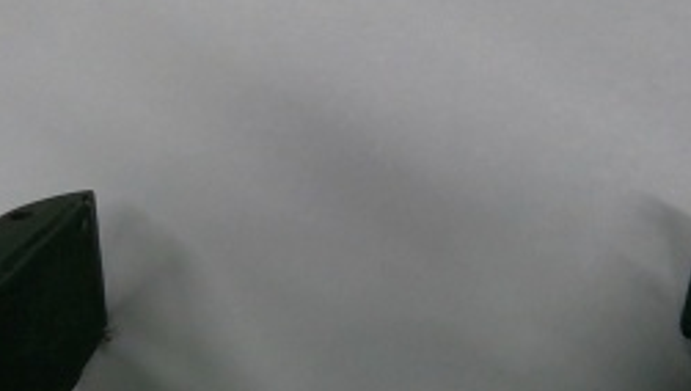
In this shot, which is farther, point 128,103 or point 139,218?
point 128,103

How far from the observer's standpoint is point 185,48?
0.396ft

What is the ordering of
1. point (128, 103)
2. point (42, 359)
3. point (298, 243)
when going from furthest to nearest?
1. point (128, 103)
2. point (298, 243)
3. point (42, 359)

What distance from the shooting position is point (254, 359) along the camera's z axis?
0.083 meters

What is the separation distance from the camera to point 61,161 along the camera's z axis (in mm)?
97

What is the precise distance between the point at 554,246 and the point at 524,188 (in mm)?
14

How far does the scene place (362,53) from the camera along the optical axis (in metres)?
0.120

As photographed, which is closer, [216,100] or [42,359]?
[42,359]

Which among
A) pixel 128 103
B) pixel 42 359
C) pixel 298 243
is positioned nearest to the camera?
pixel 42 359

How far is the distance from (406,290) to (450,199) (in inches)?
0.66

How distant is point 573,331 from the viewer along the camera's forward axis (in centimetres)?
9.7

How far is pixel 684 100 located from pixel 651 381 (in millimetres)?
48

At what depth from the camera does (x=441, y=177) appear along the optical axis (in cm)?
9.6

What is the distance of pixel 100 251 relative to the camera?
0.089 metres

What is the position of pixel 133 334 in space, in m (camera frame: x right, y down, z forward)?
(-0.030, 0.020, 0.085)

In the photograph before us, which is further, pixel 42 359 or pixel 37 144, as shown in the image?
pixel 37 144

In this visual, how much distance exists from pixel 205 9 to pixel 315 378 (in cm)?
8.2

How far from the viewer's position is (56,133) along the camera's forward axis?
100mm

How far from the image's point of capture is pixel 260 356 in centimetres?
8.3

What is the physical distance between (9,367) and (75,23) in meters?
0.083

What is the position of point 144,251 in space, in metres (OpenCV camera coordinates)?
(-0.030, 0.008, 0.090)

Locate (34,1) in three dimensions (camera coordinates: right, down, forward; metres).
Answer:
(-0.064, -0.040, 0.120)

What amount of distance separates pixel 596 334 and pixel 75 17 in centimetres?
11.6
